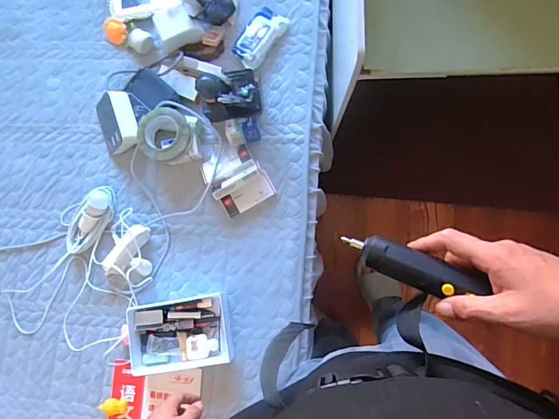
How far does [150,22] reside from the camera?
3.192 ft

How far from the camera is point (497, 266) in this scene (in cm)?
35.8

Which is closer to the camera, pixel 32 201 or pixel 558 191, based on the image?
pixel 32 201

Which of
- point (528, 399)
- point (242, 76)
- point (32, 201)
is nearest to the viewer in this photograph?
point (528, 399)

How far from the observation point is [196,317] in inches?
36.69

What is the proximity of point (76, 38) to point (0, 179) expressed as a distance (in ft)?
1.355

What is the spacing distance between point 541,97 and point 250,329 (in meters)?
1.219

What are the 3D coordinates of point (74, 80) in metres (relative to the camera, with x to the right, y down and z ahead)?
(-0.535, -0.334, 1.022)

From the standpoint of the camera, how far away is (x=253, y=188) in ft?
3.103

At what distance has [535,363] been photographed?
4.392 feet

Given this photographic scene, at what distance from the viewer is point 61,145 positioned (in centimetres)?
100.9

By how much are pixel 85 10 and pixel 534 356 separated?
166.2cm

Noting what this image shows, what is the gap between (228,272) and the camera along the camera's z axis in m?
0.957

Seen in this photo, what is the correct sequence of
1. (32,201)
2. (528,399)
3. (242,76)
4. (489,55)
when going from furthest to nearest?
(489,55) → (32,201) → (242,76) → (528,399)

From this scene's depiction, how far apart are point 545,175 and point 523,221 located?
0.620ft

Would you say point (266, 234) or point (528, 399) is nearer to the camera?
point (528, 399)

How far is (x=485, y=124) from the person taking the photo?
1.443 metres

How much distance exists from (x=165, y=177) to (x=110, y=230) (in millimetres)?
183

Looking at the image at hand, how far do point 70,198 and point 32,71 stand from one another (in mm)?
355

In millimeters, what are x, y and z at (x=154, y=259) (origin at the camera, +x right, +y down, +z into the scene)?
(-301, 118, 975)

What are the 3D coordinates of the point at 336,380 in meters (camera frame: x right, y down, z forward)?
(0.049, 0.151, 0.376)

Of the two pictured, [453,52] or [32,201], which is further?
[453,52]

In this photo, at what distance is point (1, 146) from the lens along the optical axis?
101.7 centimetres
